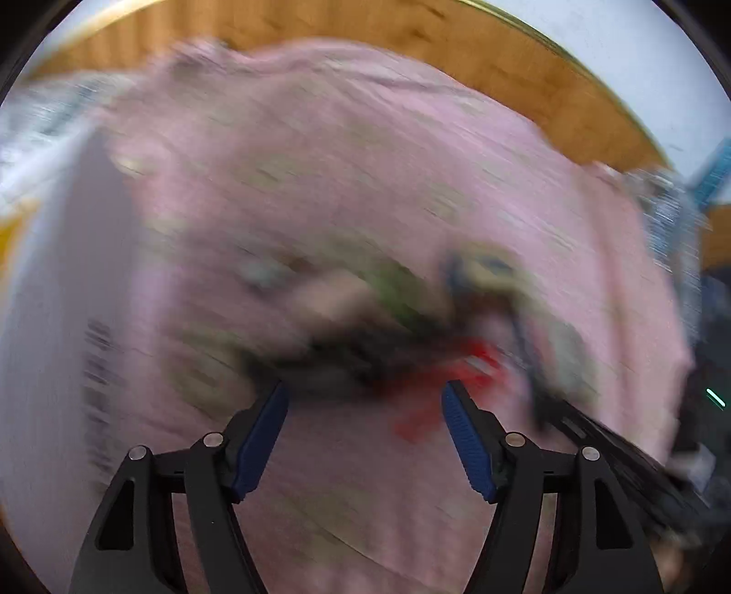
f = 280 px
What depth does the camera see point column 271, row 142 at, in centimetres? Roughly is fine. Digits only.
25
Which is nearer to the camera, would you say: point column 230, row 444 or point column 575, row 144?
point column 230, row 444
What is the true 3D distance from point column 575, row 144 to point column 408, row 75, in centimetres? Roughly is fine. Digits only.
41
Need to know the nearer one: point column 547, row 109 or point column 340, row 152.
point column 340, row 152
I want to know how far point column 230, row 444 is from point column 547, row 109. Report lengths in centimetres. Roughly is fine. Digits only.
67
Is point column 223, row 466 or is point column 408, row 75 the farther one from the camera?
point column 408, row 75
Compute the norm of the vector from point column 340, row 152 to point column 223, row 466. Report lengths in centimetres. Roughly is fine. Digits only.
29
